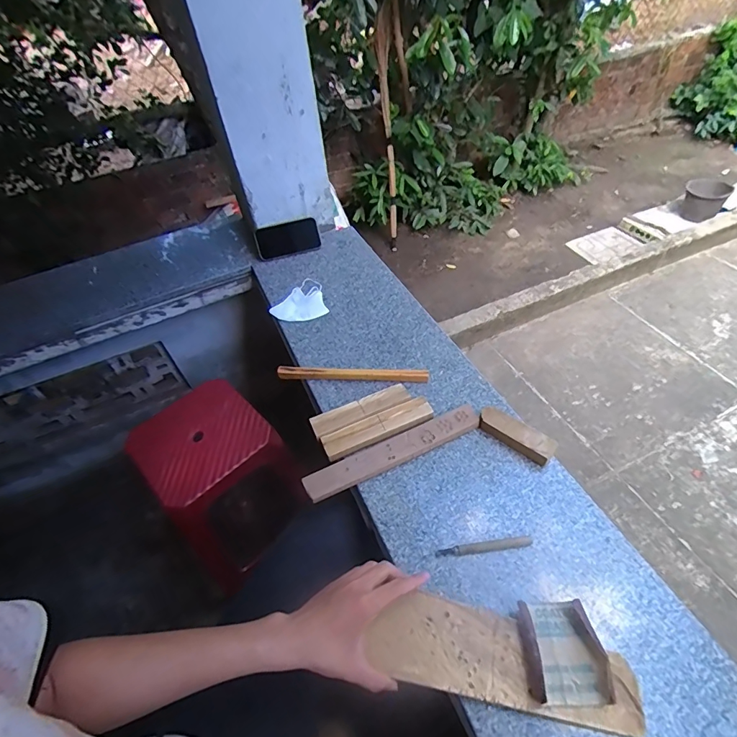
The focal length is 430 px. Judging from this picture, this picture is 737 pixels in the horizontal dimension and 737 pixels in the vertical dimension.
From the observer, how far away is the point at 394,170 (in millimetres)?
2550

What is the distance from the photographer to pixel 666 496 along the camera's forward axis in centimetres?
145.5

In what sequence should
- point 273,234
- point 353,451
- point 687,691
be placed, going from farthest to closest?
point 273,234 > point 353,451 > point 687,691

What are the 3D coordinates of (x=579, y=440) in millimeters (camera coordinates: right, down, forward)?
(796, 270, 1618)

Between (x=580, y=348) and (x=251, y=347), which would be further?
(x=580, y=348)

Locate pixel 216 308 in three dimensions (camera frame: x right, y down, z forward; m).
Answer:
(-0.420, -0.166, 1.190)

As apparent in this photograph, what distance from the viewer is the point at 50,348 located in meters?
1.051

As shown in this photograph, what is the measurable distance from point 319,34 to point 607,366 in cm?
215.2

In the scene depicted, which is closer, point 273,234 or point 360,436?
point 360,436

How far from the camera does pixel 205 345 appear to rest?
4.321ft

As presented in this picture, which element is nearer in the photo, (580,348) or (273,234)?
(273,234)

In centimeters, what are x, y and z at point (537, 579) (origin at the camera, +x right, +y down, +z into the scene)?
(22.1, 27.6, 56.4)

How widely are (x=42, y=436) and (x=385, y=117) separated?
7.584 feet

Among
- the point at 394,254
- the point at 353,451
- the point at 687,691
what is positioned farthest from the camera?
the point at 394,254

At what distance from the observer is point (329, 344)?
35.03 inches

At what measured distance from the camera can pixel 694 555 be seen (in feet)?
4.348

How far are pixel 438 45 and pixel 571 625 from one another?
8.113 feet

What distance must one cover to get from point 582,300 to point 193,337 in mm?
1741

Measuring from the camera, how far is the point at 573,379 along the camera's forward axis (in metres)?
1.816

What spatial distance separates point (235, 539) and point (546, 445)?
39.67 inches

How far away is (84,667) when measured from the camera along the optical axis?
0.406m

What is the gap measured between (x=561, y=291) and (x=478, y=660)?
6.027ft

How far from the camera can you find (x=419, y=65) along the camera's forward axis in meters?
2.256
